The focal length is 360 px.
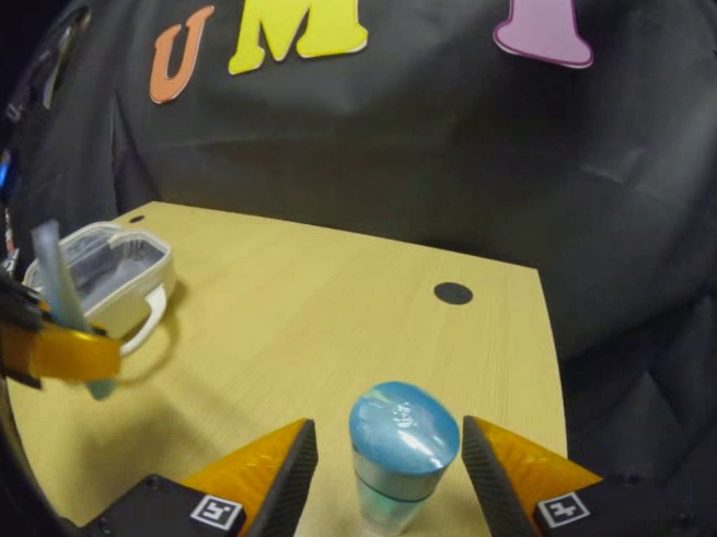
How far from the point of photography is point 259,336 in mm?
409

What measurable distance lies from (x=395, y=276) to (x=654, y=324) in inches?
23.47

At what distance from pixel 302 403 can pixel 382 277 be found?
278 mm

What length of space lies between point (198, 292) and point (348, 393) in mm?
294

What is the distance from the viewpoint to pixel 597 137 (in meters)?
0.47

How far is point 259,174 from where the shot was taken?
2.396 feet

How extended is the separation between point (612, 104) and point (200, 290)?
0.73 metres

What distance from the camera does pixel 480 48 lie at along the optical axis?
456mm

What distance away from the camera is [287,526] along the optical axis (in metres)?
0.08

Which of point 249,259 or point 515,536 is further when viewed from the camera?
point 249,259

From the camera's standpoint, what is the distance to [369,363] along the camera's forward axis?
0.37 m

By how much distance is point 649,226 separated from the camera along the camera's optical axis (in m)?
0.49

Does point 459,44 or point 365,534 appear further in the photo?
point 459,44

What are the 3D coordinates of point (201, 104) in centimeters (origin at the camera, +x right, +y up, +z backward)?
(-37.0, 44.3, -70.6)

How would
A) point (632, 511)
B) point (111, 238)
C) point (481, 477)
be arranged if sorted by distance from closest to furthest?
point (632, 511)
point (481, 477)
point (111, 238)

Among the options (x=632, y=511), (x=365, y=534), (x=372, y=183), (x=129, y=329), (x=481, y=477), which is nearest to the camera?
(x=632, y=511)

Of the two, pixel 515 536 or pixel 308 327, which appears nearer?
pixel 515 536

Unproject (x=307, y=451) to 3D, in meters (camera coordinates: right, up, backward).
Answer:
(-0.022, -0.080, -0.123)

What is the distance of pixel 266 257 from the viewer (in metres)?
0.60

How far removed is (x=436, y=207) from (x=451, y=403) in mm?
418

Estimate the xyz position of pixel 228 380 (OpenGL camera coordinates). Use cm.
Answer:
(-13.8, -12.8, -34.1)

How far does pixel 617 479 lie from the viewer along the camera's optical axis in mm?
61

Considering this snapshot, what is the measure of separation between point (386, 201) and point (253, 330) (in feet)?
1.24
